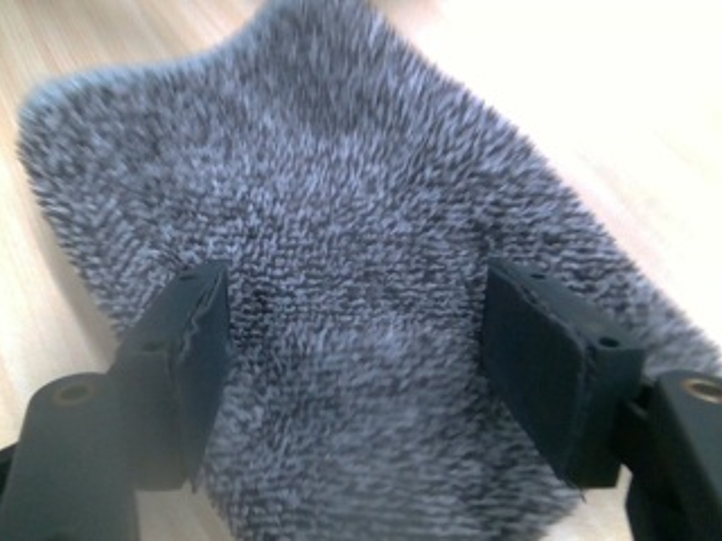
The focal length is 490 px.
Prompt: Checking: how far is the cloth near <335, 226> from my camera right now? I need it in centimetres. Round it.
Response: around 11cm

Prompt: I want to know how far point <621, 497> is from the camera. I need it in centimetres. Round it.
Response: around 10cm

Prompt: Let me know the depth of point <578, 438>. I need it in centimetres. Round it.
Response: around 7cm

